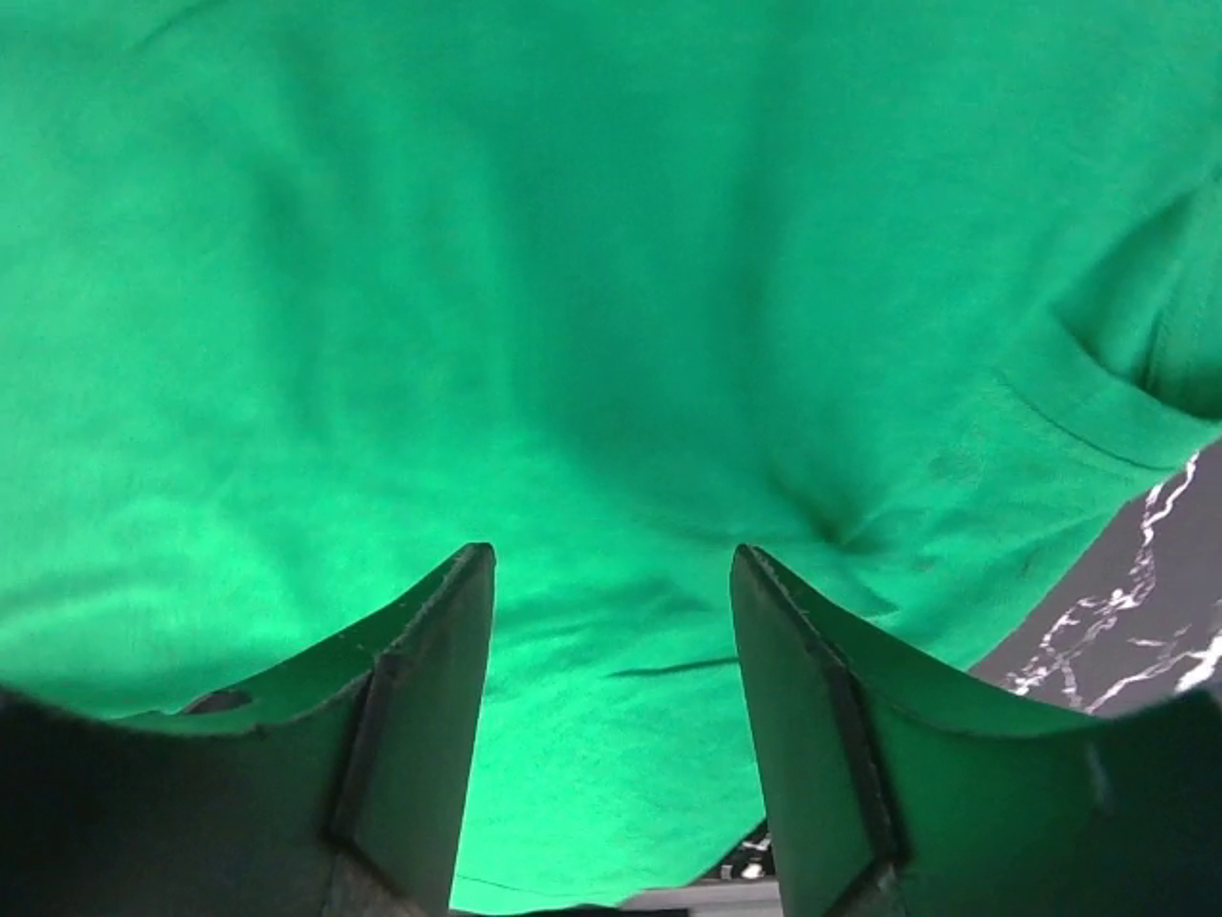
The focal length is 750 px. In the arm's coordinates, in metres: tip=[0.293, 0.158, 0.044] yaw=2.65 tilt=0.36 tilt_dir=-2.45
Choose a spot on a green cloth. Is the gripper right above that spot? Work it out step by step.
Green cloth: pixel (608, 291)
Spot straight below the gripper: (590, 474)
Error right in the image ≈ 0.004 m
Error up in the image ≈ 0.045 m
Image right, in the arm's axes = (cos(yaw), sin(yaw)) = (cos(2.65), sin(2.65)) = (-0.882, 0.472)
Image up, in the arm's axes = (-sin(yaw), cos(yaw)) = (-0.472, -0.882)
Move = error right * image right + error up * image up = 0.004 * (-0.882, 0.472) + 0.045 * (-0.472, -0.882) = (-0.025, -0.038) m
New position = tip + move = (0.293, 0.158) + (-0.025, -0.038) = (0.268, 0.120) m
Distance to move = sqrt((-0.025)^2 + (-0.038)^2) = 0.045 m
Lined up (within 0.02 m)? 0.045 >= 0.02, so no
